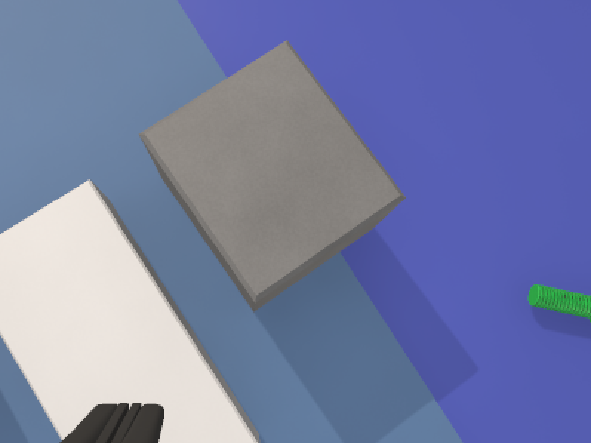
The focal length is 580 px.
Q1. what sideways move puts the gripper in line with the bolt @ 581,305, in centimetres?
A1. 14.3 cm right

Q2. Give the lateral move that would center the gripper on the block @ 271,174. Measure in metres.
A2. 0.035 m right

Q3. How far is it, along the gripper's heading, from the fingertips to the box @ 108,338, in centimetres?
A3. 3.3 cm

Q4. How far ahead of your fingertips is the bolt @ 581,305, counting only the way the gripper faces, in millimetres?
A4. 55 mm

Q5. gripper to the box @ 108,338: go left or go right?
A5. Left

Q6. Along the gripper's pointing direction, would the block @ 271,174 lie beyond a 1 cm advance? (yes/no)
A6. Yes

